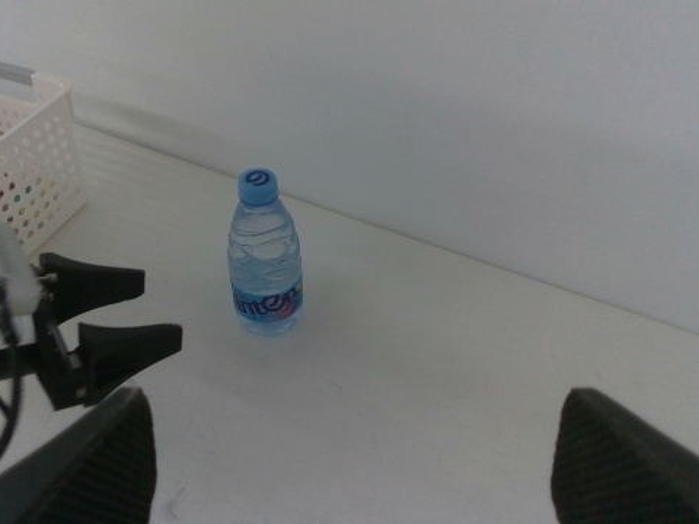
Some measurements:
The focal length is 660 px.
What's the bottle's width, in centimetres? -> 6.1 cm
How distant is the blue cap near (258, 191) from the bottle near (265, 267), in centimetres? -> 7.2 cm
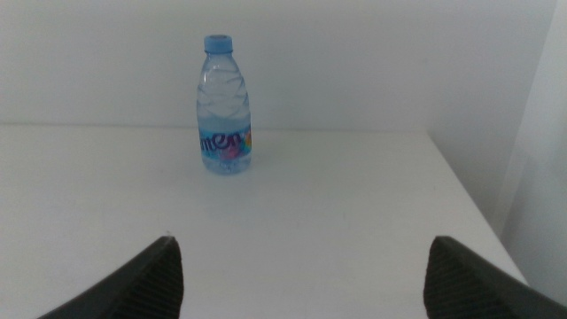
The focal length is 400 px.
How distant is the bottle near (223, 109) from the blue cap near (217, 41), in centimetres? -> 7.8 cm
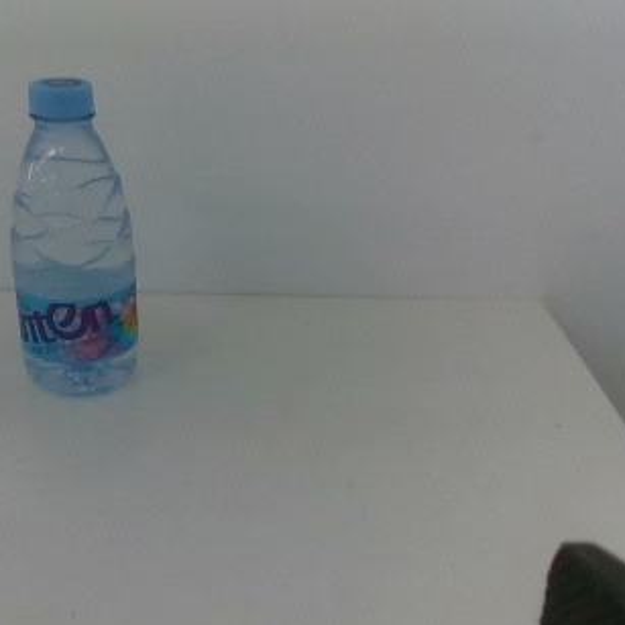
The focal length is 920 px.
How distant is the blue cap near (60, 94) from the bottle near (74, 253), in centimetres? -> 7.9 cm
